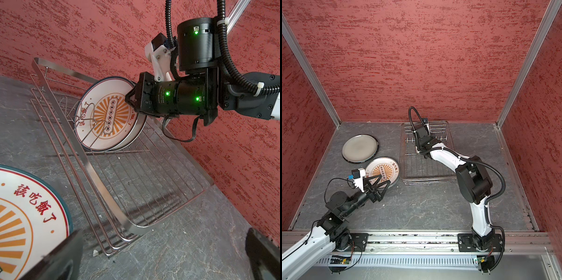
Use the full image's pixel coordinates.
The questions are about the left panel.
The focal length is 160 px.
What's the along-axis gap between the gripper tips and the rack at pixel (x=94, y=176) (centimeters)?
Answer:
11.2cm.
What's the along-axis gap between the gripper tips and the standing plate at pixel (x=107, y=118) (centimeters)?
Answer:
31.6cm.
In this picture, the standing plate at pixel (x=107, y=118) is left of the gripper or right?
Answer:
Left.
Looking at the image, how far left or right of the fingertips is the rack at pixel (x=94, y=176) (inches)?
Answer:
3.5in left.
